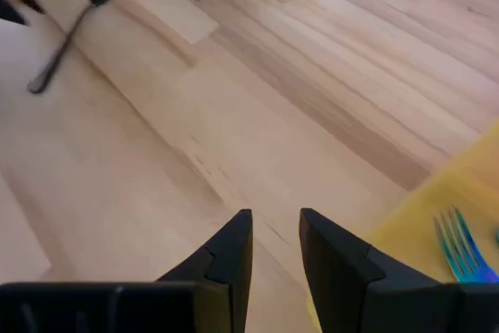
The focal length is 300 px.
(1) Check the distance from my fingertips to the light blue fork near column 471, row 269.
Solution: Looks like 7.1 inches.
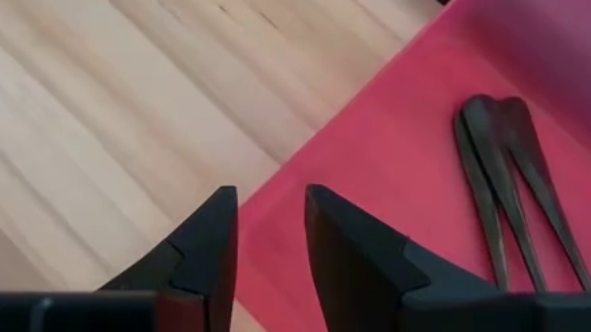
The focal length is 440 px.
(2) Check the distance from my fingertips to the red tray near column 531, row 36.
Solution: Looks like 6.9 inches.
